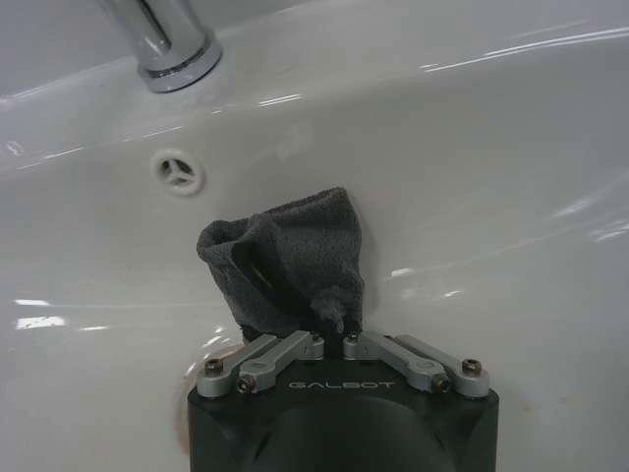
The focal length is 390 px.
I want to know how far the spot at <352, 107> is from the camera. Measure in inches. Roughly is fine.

8 inches.

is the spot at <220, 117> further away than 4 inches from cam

Yes.

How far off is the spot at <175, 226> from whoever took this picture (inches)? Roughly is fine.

9 inches.

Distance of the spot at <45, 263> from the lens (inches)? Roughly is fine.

11 inches.

